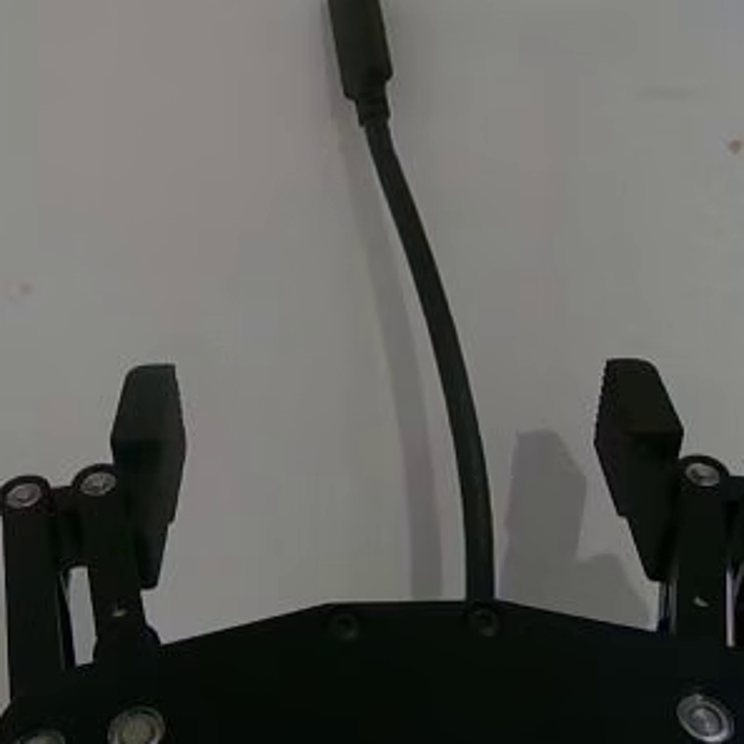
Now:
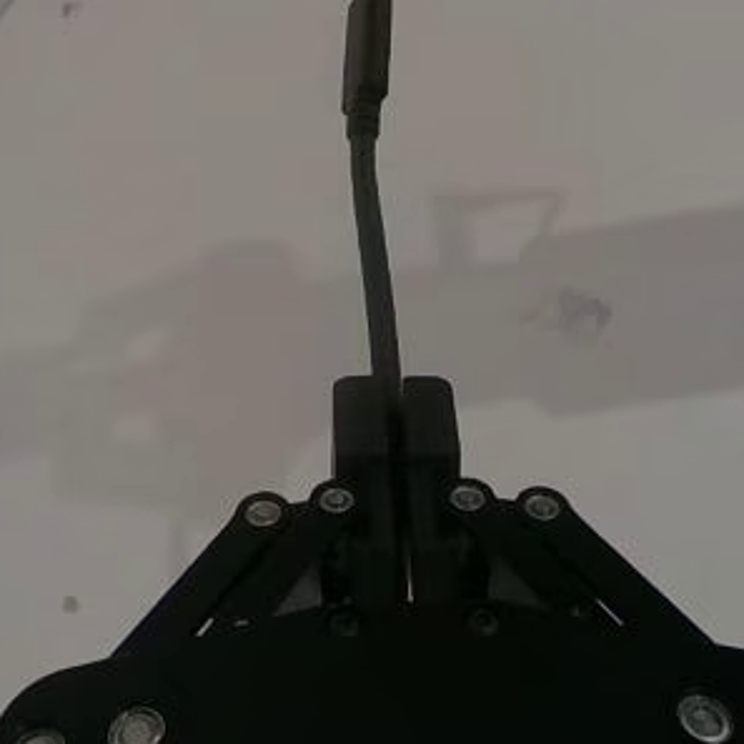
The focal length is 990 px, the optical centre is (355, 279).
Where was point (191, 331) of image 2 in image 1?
out of view
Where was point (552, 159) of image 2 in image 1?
out of view
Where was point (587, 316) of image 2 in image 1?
out of view
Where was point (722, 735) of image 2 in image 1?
on the gripper
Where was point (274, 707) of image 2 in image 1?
on the gripper
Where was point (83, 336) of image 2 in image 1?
out of view
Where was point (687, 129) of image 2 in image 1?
out of view
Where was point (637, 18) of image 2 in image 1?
out of view
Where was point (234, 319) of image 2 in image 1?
out of view
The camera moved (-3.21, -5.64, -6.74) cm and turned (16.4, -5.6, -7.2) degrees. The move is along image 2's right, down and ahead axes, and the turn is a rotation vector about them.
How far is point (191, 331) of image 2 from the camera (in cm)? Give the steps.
Same point in image 1: out of view, so can't triangulate
Depth ≈ 33.6 cm
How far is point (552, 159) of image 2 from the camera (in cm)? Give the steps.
Same point in image 1: out of view, so can't triangulate
Depth ≈ 36.7 cm
